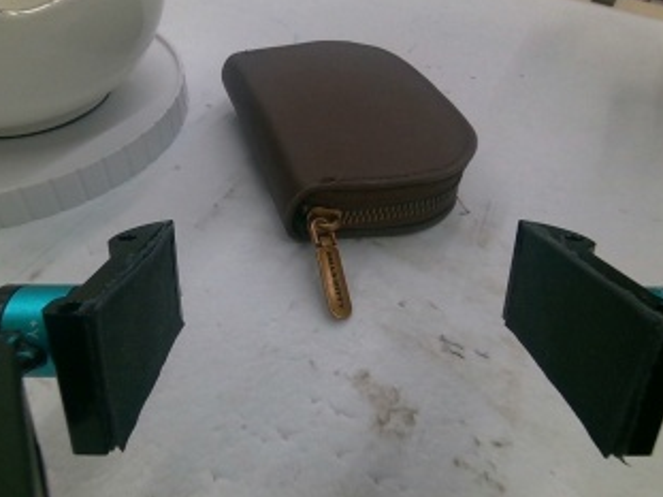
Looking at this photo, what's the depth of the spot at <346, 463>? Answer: 122 millimeters
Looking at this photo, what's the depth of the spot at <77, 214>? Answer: 169 millimeters
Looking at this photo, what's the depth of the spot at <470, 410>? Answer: 137 millimeters
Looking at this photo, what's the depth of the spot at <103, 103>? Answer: 194 millimeters
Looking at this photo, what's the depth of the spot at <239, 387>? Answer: 132 millimeters
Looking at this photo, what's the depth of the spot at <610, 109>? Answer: 273 millimeters
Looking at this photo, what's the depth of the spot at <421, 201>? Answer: 171 millimeters
